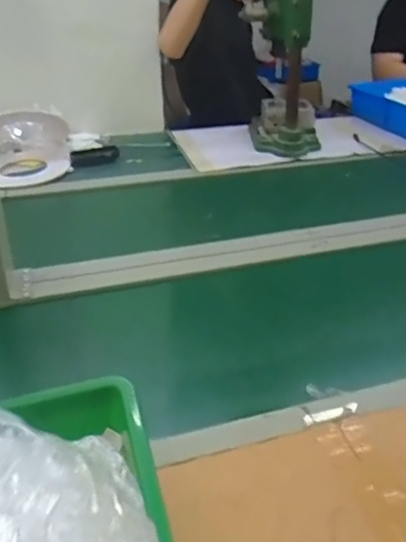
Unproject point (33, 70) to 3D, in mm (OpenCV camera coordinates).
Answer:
(-452, -534, 1454)

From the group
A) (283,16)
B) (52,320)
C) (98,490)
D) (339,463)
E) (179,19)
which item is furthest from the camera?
(179,19)

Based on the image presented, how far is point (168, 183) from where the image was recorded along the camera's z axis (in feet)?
3.866

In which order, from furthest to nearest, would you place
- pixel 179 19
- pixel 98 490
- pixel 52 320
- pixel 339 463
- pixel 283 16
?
1. pixel 179 19
2. pixel 283 16
3. pixel 52 320
4. pixel 339 463
5. pixel 98 490

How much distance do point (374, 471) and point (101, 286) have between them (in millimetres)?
465

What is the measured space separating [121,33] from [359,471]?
120.2 cm

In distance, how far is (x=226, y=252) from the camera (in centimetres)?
90.1

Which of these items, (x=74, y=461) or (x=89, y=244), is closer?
(x=74, y=461)

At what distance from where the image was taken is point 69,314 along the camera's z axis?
0.829 m

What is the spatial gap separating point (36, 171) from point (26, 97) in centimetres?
41.9

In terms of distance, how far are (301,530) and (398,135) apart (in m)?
1.086

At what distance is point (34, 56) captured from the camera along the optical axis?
4.703 feet

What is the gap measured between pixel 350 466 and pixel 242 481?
0.346ft

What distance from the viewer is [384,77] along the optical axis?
1.577 metres

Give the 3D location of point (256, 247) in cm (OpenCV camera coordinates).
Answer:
(8.8, -4.0, 91.3)

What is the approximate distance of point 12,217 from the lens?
111.3cm

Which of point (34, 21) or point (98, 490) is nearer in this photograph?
point (98, 490)

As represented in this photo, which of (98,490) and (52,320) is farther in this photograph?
(52,320)

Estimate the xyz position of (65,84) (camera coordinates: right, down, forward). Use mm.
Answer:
(-377, -510, 1489)

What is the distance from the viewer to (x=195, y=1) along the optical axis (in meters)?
1.194

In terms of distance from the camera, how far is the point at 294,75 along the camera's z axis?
1.169 meters

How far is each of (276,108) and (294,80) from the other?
14.4 centimetres

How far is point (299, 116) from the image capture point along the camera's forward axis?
1.248 meters
